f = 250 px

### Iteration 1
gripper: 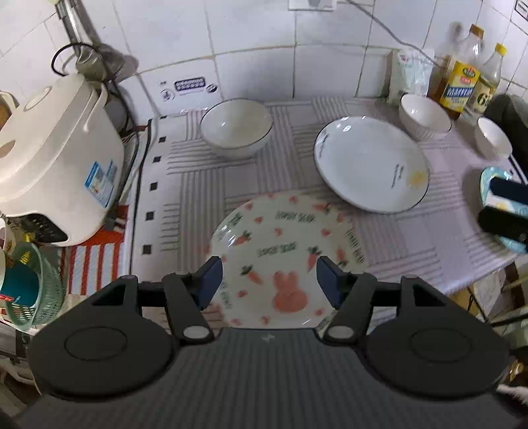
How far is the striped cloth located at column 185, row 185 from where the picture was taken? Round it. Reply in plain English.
The distance between the camera and the striped cloth located at column 185, row 185 comes out to 40 cm.

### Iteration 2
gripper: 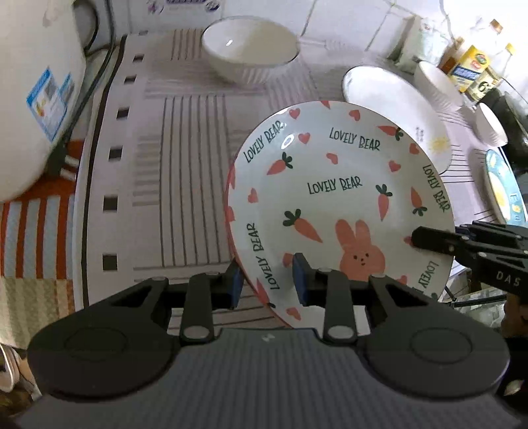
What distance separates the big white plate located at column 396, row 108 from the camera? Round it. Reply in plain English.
Measured from the camera, the big white plate located at column 396, row 108 is 33 cm away.
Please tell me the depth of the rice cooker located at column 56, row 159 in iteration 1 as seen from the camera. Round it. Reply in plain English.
The camera sees the rice cooker located at column 56, row 159 in iteration 1 at a depth of 23 cm.
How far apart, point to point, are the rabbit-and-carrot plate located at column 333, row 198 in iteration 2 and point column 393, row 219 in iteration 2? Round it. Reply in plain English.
Measured point to point, the rabbit-and-carrot plate located at column 333, row 198 in iteration 2 and point column 393, row 219 in iteration 2 are 6 cm apart.

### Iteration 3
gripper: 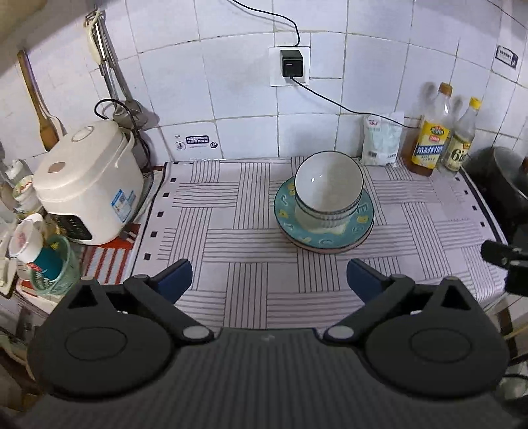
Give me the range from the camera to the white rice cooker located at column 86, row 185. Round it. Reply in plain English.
From where the picture was taken, the white rice cooker located at column 86, row 185 is about 38 cm away.
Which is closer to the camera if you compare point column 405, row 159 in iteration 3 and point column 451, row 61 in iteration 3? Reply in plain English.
Between point column 451, row 61 in iteration 3 and point column 405, row 159 in iteration 3, the nearer to the camera turns out to be point column 451, row 61 in iteration 3.
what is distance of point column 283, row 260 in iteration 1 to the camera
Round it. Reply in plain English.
From the lens, point column 283, row 260 in iteration 1 is about 32 cm away.
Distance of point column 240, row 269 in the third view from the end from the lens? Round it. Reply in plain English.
The distance between the camera and point column 240, row 269 in the third view from the end comes out to 32 cm.
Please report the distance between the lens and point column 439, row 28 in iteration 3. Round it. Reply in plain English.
The depth at point column 439, row 28 in iteration 3 is 35 cm.
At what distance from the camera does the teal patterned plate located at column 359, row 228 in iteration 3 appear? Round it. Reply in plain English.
Along the camera's viewing axis, the teal patterned plate located at column 359, row 228 in iteration 3 is 45 cm out.
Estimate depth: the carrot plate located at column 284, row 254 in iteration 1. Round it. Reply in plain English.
The depth at the carrot plate located at column 284, row 254 in iteration 1 is 33 cm.
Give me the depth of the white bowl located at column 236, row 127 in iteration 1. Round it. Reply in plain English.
In camera coordinates, the white bowl located at column 236, row 127 in iteration 1 has a depth of 43 cm.
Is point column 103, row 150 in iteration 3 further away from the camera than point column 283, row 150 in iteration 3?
No.
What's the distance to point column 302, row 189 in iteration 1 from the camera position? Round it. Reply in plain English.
From the lens, point column 302, row 189 in iteration 1 is about 38 cm away.
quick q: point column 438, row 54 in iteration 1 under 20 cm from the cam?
No.
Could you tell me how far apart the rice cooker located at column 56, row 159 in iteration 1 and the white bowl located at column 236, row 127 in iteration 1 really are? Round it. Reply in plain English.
The distance of the rice cooker located at column 56, row 159 in iteration 1 from the white bowl located at column 236, row 127 in iteration 1 is about 30 cm.
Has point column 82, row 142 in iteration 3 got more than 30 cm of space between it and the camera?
Yes.
